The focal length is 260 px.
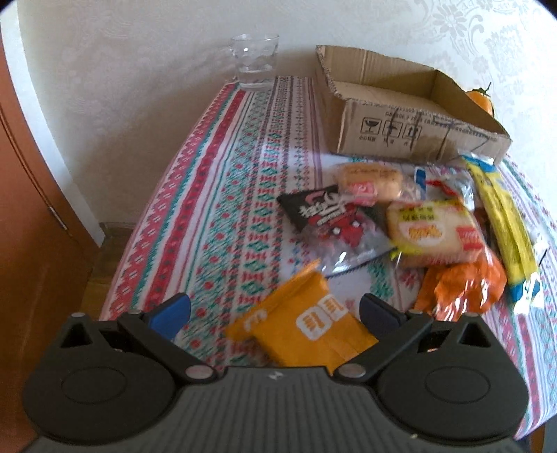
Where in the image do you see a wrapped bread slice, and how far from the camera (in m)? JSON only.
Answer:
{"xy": [434, 233], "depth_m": 0.173}

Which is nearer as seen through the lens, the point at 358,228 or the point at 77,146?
the point at 358,228

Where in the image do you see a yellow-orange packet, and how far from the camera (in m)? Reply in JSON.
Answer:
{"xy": [306, 328], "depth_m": 0.130}

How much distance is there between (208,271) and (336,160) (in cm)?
17.7

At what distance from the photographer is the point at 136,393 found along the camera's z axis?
0.152ft

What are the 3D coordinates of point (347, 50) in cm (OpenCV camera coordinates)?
(12.7, -32.3, 36.1)

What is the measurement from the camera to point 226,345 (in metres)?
0.150

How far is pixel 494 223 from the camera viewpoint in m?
0.185

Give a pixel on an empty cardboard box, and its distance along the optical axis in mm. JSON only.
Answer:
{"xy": [400, 134], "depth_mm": 238}

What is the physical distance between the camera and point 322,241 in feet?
0.584

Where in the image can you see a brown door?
(35, 208)

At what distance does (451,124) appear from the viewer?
0.216 meters

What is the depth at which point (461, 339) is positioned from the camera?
0.220 ft

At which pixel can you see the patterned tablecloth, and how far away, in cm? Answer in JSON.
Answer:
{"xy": [222, 194], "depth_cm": 23.4}

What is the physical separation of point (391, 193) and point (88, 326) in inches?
7.85

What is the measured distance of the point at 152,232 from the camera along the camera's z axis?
0.685 ft

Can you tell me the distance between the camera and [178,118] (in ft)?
1.674

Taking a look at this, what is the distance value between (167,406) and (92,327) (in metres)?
0.048

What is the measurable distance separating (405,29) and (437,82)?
0.398ft

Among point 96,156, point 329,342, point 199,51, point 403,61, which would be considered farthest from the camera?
point 96,156

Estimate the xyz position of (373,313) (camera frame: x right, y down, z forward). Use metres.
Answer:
(0.047, 0.038, 0.114)

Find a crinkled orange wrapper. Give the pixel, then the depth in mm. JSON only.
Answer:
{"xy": [463, 285], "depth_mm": 150}

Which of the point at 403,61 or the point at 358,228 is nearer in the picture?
the point at 358,228
